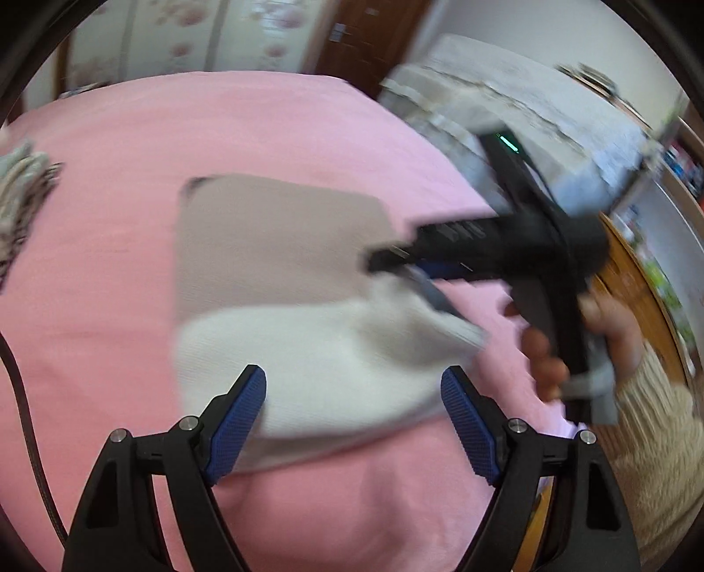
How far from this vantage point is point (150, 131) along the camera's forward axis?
389mm

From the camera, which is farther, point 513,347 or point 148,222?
point 513,347

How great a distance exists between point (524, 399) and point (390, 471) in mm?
207

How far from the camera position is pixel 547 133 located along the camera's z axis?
735 mm

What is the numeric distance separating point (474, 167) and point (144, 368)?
1.312m

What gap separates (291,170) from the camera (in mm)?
398

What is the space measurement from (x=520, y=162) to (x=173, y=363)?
0.294 m

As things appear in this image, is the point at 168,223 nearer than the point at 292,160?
Yes

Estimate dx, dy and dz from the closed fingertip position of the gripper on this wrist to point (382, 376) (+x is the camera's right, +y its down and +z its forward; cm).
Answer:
(1.9, 1.2, 2.7)

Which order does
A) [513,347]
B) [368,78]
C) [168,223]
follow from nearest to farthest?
[168,223] < [513,347] < [368,78]

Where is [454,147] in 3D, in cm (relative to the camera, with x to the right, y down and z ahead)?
(50.4, -73.1, 109.1)

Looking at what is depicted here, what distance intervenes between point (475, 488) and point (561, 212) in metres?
0.250

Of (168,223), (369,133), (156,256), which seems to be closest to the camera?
(156,256)

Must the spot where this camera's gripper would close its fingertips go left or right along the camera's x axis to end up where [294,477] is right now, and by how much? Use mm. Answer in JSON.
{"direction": "left", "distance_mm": 41}

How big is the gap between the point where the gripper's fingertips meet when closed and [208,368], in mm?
83

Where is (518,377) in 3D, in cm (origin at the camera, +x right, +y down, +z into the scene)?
(21.8, 10.3, 29.1)

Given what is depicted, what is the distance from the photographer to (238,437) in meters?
0.079

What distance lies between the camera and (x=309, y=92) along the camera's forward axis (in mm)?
792

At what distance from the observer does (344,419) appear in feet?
0.451

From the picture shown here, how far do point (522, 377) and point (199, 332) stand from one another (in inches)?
14.25

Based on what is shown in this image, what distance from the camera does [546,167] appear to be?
742 mm

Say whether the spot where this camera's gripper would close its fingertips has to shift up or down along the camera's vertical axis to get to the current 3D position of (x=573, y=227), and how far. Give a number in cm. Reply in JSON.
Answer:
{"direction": "up", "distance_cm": 7.4}

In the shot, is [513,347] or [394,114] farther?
[394,114]

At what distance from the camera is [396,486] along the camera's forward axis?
18.0 centimetres

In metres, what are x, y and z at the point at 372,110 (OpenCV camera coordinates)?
(0.081, -0.675, 0.801)

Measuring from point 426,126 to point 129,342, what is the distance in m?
1.525

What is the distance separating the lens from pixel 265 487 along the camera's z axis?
0.501ft
